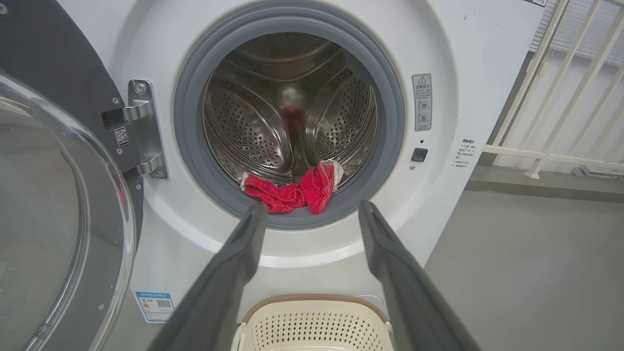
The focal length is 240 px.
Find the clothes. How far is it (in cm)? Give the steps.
Location: (292, 190)
Opposite edges: (253, 197), (336, 185)
Size in pixels = sqrt((336 - 253)^2 + (197 - 185)^2) = 84 px
Actual size: about 16.0 cm
Depth = focal length * actual size / size in pixels = 240 * 16.0 / 84 = 45.7 cm
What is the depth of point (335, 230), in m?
0.434
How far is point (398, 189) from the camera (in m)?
0.402
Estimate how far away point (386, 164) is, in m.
0.374
